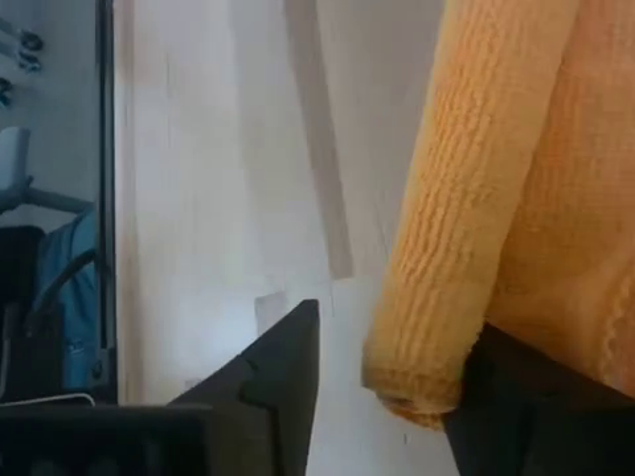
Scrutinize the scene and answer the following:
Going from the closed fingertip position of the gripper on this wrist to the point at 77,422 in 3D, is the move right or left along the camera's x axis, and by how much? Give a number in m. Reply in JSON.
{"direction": "left", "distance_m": 0.033}

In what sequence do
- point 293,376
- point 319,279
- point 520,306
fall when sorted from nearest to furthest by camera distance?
1. point 293,376
2. point 520,306
3. point 319,279

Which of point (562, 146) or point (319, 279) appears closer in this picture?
point (562, 146)

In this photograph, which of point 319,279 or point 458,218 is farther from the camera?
point 319,279

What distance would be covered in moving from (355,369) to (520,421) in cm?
7.0

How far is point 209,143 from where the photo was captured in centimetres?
18.6

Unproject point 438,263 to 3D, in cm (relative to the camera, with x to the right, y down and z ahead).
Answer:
(2.2, 0.5, 7.7)

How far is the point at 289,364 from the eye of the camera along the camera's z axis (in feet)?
0.229

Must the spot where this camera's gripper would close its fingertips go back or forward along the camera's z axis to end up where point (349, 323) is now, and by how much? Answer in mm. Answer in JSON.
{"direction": "forward", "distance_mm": 21}

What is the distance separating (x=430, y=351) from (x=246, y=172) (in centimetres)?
11.3

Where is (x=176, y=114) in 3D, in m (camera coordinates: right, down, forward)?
(-0.067, -0.059, 0.206)

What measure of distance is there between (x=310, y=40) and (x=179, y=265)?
0.108 metres

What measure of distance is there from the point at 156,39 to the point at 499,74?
20.6cm

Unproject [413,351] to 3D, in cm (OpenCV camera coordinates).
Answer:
(1.8, 2.1, 7.8)

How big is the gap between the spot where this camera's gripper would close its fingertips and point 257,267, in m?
0.062

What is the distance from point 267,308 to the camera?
0.502 ft

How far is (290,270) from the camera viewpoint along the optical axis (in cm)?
14.8

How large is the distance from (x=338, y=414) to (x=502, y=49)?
0.348ft

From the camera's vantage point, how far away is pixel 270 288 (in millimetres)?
153

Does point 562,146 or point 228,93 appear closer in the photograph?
point 562,146

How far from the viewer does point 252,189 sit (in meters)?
0.165

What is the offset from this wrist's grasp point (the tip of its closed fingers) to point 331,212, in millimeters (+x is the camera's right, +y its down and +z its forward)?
(-9, -27, 30)

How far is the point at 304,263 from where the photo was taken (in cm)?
14.4

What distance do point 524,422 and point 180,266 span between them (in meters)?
0.159

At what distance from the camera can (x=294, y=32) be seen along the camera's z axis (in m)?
0.160

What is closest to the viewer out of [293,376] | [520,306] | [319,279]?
[293,376]

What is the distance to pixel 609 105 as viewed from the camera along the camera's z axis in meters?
0.086
